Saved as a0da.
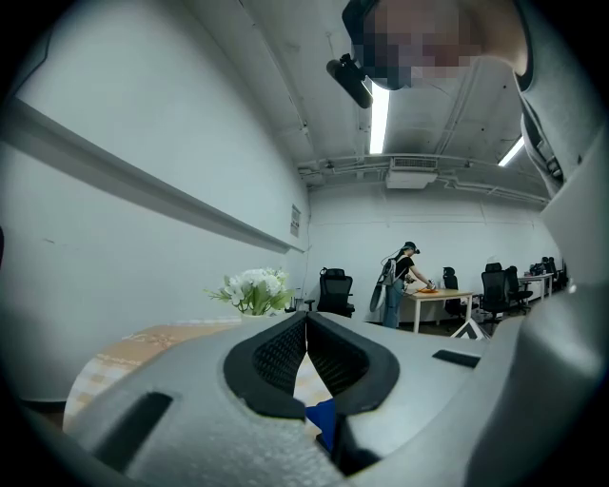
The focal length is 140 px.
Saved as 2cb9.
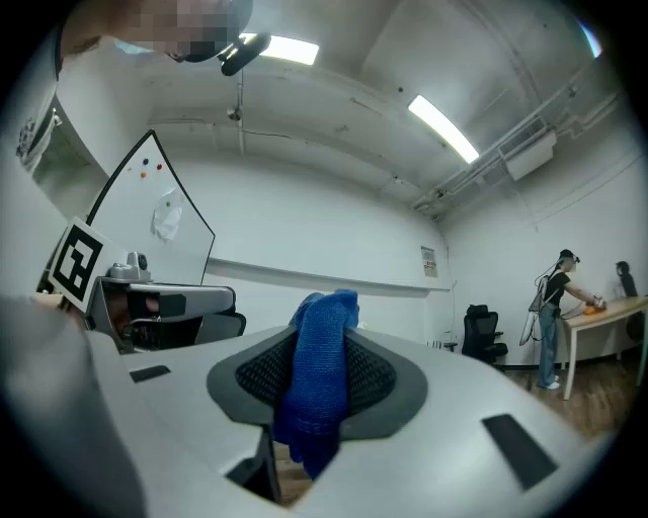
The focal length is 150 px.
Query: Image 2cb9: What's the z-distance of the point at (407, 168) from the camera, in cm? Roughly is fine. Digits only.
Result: 202
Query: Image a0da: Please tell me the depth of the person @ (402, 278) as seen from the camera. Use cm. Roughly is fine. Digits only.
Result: 182
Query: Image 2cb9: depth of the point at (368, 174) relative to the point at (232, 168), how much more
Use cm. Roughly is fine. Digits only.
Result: 44
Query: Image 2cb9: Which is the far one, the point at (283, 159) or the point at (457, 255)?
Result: point at (457, 255)
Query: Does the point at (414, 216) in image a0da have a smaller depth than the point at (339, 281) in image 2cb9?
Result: No.
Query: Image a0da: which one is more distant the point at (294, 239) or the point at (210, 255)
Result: point at (294, 239)
